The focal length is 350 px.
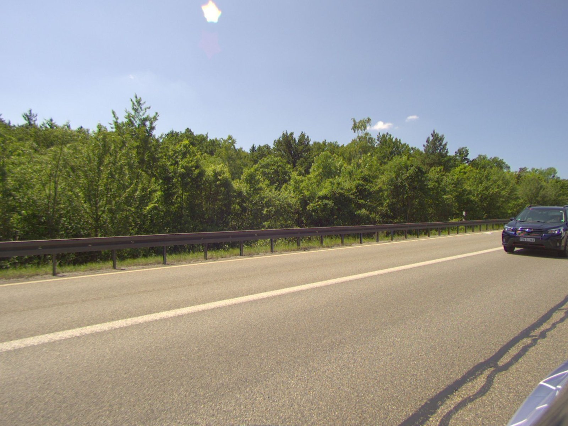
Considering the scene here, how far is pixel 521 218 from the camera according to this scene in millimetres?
13401

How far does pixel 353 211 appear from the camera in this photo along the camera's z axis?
22816mm

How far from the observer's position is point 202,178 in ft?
69.2

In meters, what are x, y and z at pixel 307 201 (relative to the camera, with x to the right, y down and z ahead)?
(1.51, -0.71, 22.73)

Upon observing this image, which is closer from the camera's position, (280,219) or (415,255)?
(415,255)

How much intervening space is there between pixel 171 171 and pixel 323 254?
35.3ft

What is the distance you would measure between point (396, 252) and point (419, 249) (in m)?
1.65

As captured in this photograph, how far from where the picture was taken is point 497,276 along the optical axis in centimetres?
824

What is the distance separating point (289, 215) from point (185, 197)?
6351mm

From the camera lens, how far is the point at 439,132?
42207 millimetres

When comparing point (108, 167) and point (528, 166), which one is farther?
point (528, 166)

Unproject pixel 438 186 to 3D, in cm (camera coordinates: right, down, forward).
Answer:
(1581, -263, 3676)

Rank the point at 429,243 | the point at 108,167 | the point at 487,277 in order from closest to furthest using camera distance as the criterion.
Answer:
1. the point at 487,277
2. the point at 108,167
3. the point at 429,243

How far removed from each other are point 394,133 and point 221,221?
2343 inches

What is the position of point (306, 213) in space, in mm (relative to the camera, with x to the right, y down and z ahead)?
(1347, 26, 21860)

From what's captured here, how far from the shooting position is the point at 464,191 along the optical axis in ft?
141

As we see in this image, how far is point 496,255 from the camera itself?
12190 millimetres

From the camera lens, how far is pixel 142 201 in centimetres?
1833

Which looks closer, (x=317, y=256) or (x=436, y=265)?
(x=436, y=265)

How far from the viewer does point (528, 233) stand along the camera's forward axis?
12450 millimetres

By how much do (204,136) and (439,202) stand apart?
107 feet

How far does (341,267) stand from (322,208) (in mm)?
13502

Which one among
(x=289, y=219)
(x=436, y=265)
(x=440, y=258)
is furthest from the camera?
(x=289, y=219)
